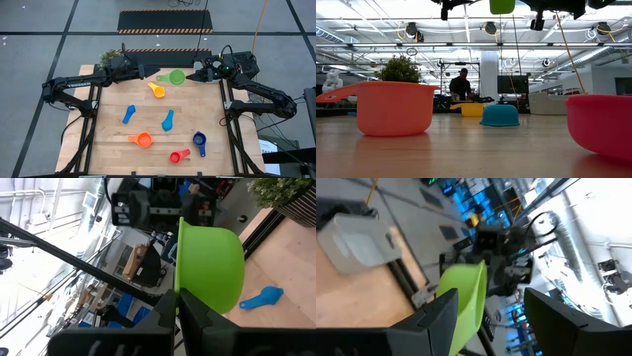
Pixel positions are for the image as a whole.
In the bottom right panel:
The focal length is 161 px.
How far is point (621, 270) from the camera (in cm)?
291.4
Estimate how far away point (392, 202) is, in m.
2.522
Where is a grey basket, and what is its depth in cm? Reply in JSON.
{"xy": [358, 244], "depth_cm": 50.0}
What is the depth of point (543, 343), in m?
0.080
